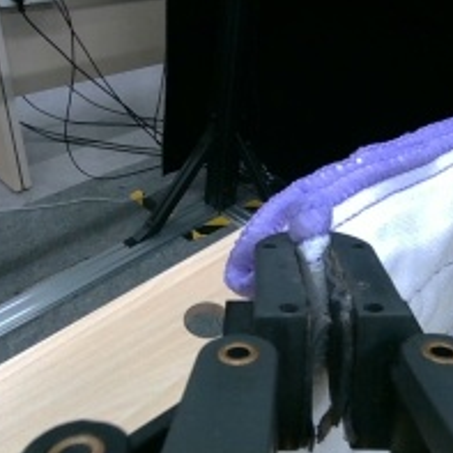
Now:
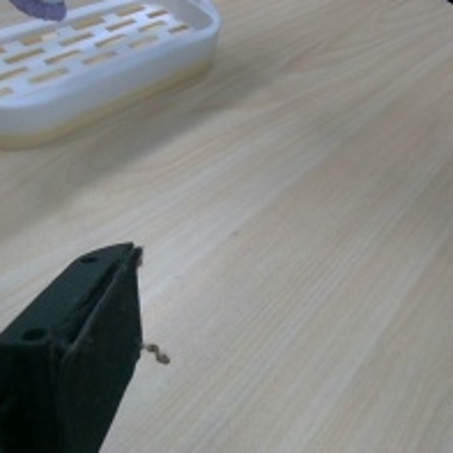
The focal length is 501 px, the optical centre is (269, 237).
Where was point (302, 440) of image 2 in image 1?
out of view
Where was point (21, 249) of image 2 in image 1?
out of view
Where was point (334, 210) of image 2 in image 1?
out of view
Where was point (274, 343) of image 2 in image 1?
out of view
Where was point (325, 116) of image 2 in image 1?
out of view
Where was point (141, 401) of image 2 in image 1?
out of view
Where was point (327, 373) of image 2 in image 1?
out of view
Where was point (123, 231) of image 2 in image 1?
out of view
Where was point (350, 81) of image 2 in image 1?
out of view
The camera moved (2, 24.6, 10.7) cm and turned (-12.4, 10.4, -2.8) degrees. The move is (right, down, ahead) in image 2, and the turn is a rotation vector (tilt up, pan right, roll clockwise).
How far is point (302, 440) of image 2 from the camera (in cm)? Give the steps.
Same point in image 1: out of view, so can't triangulate
Depth ≈ 18.1 cm
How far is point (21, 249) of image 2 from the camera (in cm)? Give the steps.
Same point in image 1: out of view, so can't triangulate
Depth ≈ 19.5 cm
